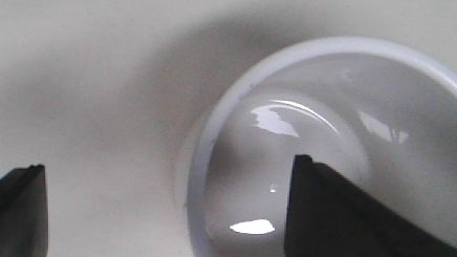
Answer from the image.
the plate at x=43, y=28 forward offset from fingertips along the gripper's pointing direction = 11.9 centimeters.
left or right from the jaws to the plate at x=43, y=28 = Left.
